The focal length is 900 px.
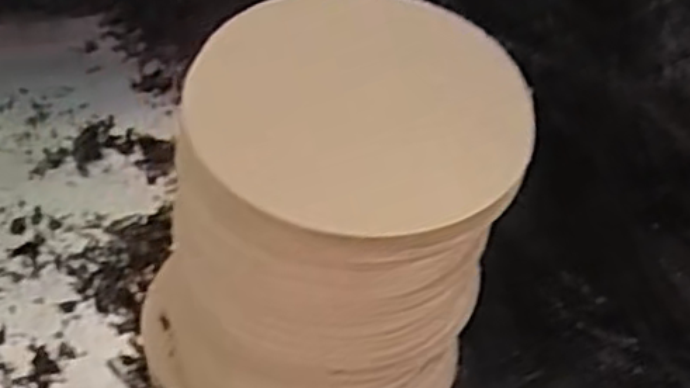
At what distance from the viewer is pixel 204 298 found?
0.425 meters

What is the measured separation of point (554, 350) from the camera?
0.493 m

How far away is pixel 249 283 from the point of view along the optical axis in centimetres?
38.2

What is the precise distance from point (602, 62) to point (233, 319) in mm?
217

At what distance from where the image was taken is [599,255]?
493mm

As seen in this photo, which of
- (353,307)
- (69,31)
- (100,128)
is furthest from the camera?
(69,31)

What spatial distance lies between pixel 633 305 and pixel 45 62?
1.436ft

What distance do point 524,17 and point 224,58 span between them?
0.679 feet

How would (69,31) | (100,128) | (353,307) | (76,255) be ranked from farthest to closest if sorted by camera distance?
(69,31) > (100,128) > (76,255) > (353,307)

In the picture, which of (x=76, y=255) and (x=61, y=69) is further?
(x=61, y=69)

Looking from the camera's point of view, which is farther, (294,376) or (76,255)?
(76,255)

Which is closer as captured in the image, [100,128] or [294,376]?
[294,376]

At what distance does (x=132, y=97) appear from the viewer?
24.69 inches

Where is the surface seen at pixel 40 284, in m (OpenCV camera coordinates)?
(-0.174, 0.052, 0.512)

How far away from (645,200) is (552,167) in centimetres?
7.1

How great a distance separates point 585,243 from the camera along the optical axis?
494 mm

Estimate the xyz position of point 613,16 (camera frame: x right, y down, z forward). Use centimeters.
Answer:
(13.1, -8.6, 44.3)

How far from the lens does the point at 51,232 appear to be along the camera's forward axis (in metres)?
0.537

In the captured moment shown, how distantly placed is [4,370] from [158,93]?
0.767 feet

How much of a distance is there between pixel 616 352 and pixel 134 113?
13.71 inches

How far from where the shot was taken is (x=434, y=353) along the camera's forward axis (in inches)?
16.62

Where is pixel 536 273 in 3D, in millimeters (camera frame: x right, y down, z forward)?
(106, 44, 500)

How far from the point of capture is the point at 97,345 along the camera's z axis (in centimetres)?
48.7
